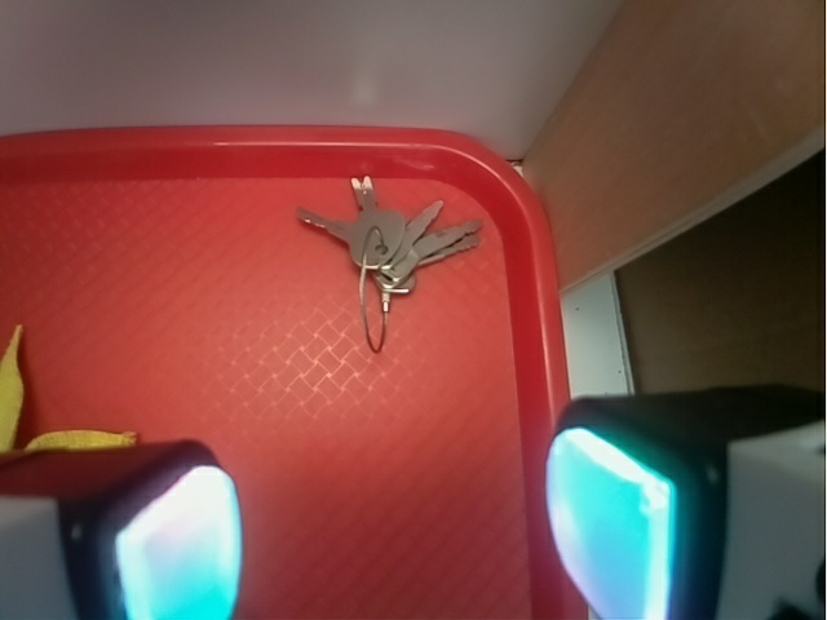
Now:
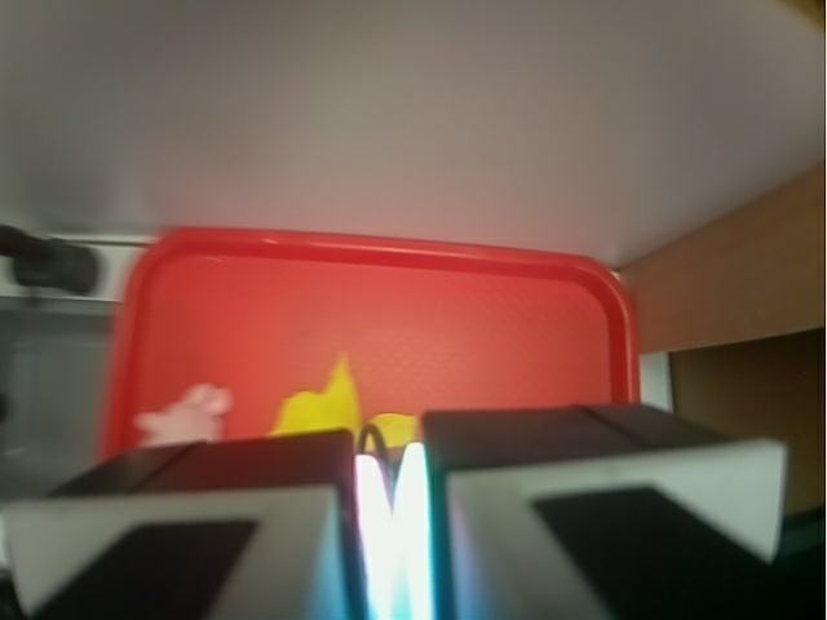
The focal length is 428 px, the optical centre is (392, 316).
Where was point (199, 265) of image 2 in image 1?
out of view
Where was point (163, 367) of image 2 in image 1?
out of view
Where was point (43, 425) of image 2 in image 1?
out of view
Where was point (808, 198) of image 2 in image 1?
out of view
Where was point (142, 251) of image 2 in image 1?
out of view
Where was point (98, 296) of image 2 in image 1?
out of view
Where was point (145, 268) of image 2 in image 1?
out of view
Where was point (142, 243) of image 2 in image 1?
out of view
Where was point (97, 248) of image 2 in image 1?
out of view
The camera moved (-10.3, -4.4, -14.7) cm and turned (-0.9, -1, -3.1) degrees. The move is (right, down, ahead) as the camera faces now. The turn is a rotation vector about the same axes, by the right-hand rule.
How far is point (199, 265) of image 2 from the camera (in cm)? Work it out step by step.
Match in image 1: out of view, so can't triangulate
Estimated depth ~ 33.2 cm
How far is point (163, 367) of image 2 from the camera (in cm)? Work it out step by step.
Match in image 1: out of view, so can't triangulate
Estimated depth ~ 31.4 cm
